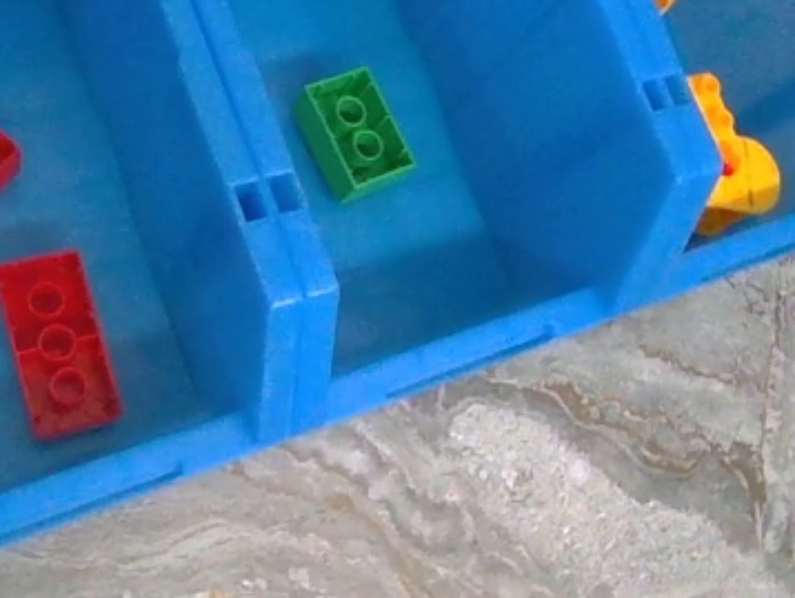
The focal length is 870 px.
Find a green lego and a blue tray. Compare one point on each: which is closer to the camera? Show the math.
Green lego: pixel (356, 127), depth ≈ 36.5 cm
Blue tray: pixel (285, 321), depth ≈ 25.0 cm
Depths: 25.0 < 36.5
Closer: blue tray
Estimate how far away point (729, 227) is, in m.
0.404
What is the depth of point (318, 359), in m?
0.269
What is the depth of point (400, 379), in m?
0.312
